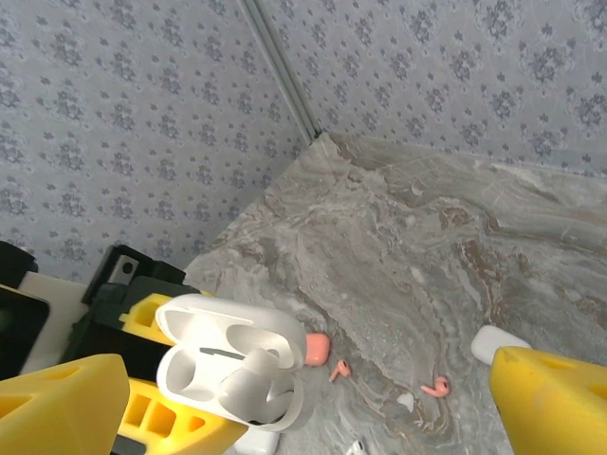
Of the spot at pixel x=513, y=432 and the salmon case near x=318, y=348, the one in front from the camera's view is the spot at pixel x=513, y=432.
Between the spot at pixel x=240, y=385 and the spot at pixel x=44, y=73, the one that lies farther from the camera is the spot at pixel x=44, y=73.
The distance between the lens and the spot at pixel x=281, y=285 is 0.64 meters.
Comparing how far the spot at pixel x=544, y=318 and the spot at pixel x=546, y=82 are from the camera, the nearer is the spot at pixel x=544, y=318.
